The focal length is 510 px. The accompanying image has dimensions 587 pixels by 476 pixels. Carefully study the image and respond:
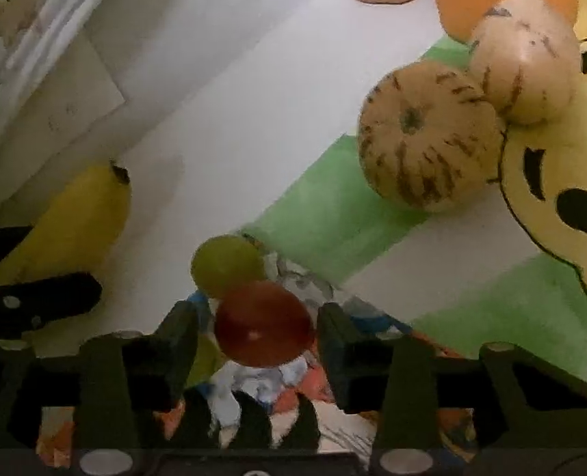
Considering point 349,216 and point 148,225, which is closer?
point 349,216

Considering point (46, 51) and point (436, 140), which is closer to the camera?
point (436, 140)

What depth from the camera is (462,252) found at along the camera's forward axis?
177 mm

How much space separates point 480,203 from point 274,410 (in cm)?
10.7

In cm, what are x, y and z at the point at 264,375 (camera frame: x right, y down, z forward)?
(-1.0, 4.8, 17.4)

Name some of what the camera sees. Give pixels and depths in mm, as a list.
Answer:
- red grape (265, 324): 141 mm
- green grape (227, 263): 185 mm

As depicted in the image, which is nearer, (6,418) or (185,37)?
(6,418)

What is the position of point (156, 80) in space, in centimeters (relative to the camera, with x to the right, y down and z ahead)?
(-7.8, -8.9, 27.3)

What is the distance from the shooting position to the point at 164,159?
0.27 metres

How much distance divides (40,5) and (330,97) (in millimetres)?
147

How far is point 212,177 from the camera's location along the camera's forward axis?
0.24m

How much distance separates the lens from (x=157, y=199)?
0.25 meters

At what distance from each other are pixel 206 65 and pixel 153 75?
3.4 cm

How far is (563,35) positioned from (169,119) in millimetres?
213

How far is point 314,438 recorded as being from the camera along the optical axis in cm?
15.6

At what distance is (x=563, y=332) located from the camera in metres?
0.14

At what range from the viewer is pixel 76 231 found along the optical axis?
0.20m

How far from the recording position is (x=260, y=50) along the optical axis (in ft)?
0.96
